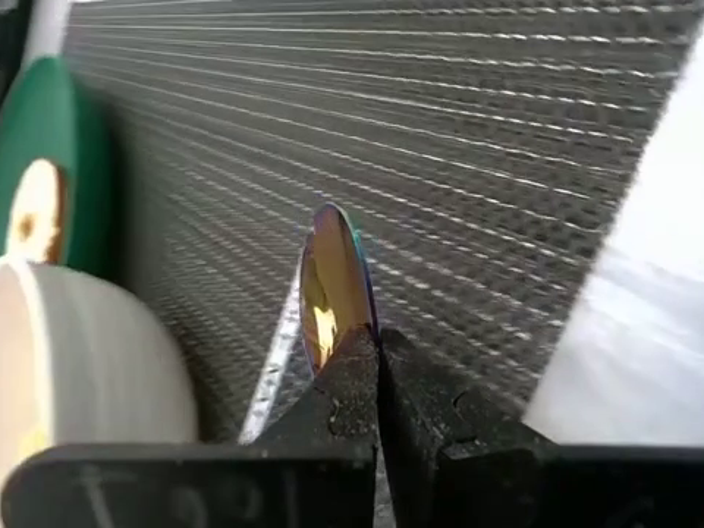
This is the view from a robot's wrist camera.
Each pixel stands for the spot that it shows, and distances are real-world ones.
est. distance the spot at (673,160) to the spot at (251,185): 168 mm
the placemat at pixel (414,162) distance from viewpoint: 158 mm
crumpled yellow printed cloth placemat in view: no
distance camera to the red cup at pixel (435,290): red cup not visible
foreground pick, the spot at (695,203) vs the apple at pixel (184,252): not in the image
